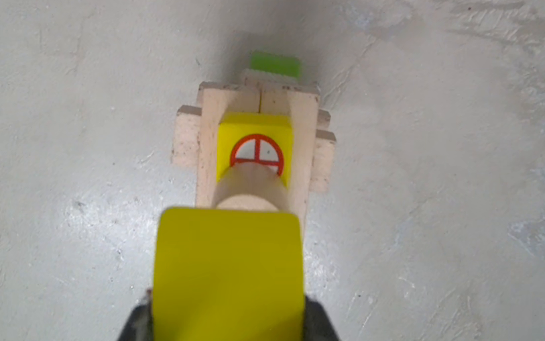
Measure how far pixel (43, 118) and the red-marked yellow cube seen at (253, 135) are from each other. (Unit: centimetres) Close to 19.5 centimeters.
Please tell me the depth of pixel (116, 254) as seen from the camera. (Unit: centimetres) About 32.8 centimeters from the camera.
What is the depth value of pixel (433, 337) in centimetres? It's roughly 34.2 centimeters from the lens.
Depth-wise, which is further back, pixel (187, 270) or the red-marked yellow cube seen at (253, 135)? The red-marked yellow cube seen at (253, 135) is more distant.
